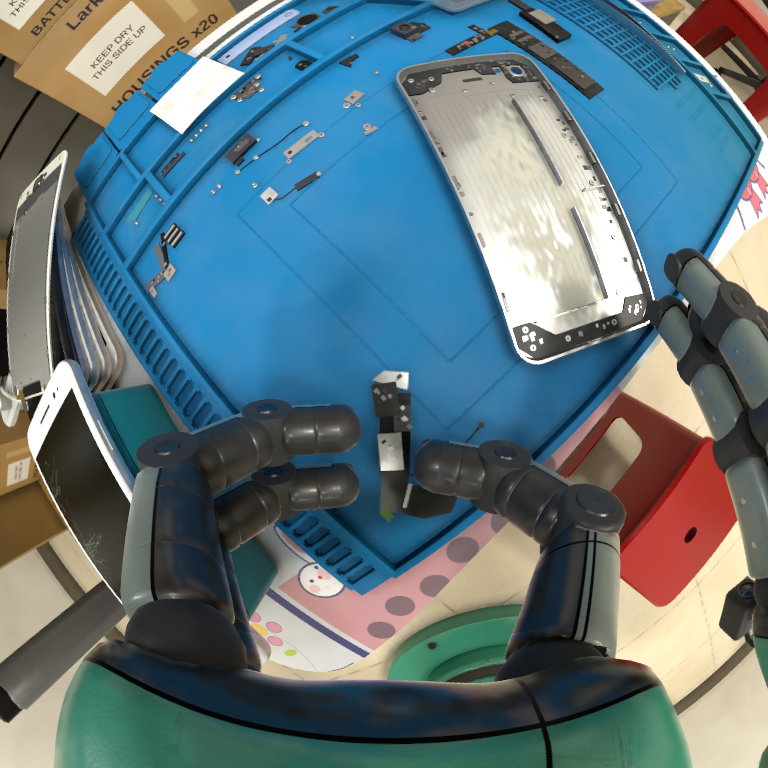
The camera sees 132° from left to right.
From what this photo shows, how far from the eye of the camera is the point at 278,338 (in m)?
0.138

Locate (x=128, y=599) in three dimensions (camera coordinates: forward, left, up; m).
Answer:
(0.031, 0.038, -0.032)

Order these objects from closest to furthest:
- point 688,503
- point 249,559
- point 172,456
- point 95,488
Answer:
1. point 172,456
2. point 95,488
3. point 249,559
4. point 688,503

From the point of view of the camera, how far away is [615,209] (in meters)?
0.112

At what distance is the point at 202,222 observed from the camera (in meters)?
0.135

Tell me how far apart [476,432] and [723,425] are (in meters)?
0.098

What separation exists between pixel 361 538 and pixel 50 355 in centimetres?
19.3

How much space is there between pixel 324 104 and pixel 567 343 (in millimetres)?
162

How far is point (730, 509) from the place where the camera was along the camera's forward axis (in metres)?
0.290

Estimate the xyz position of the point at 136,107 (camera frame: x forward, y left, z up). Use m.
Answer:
(0.123, 0.168, 0.188)

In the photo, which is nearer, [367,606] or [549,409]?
[549,409]

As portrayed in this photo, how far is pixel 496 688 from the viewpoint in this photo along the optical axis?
0.027 meters

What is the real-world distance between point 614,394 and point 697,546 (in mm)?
480

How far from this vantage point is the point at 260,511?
0.299ft

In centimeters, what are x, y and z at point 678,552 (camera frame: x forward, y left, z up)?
(30.7, -43.4, -24.9)

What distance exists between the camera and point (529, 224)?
120 millimetres

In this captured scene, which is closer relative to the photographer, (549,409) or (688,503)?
(549,409)

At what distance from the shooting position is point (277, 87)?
12.2 centimetres

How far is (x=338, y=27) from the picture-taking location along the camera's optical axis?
113 mm

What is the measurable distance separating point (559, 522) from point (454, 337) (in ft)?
0.267

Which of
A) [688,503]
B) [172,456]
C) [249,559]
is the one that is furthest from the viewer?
[688,503]

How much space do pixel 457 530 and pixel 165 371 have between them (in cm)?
16.1

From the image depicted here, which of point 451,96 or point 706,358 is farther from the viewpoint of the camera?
point 451,96
